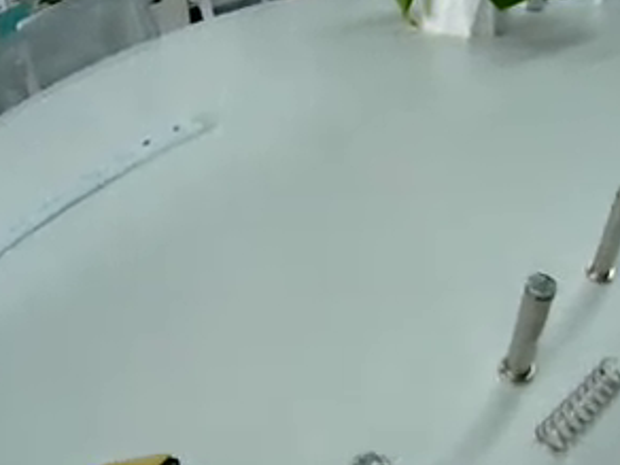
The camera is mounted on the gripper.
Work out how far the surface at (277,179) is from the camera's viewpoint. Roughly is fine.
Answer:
34 centimetres from the camera.
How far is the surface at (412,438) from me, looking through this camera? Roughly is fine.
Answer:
Estimated at 17 centimetres.
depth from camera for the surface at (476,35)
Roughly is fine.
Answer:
59 centimetres.
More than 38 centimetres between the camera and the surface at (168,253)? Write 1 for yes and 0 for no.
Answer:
0
